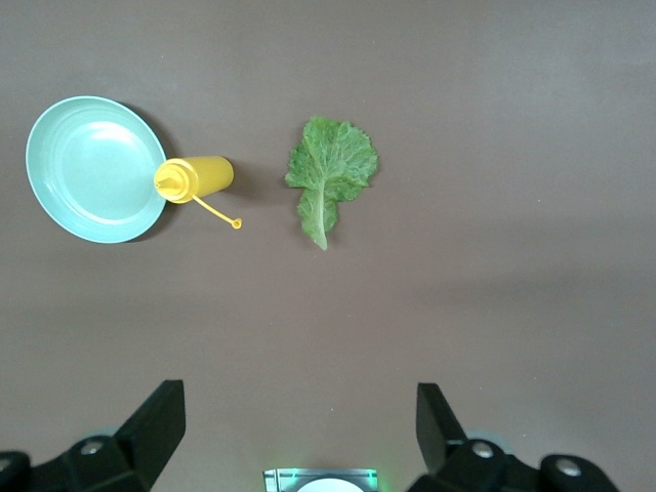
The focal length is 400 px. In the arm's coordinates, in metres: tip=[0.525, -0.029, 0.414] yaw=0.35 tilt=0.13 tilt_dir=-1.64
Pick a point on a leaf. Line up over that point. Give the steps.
Leaf: pixel (333, 163)
Going straight down, the gripper lands at: (335, 224)
Error right in the image ≈ -0.001 m
Error up in the image ≈ 0.084 m
Image right, in the arm's axes = (cos(yaw), sin(yaw)) = (cos(0.35), sin(0.35)) = (0.939, 0.343)
Image up, in the arm's axes = (-sin(yaw), cos(yaw)) = (-0.343, 0.939)
Move = error right × image right + error up × image up = -0.001 × (0.939, 0.343) + 0.084 × (-0.343, 0.939) = (-0.030, 0.079) m
Goal = tip + move = (0.525, -0.029) + (-0.030, 0.079) = (0.495, 0.050) m
Length of the move = √((-0.030)² + 0.079²) = 0.085 m
Lined up before the move (within 0.02 m)? 0.085 ≥ 0.02, so no
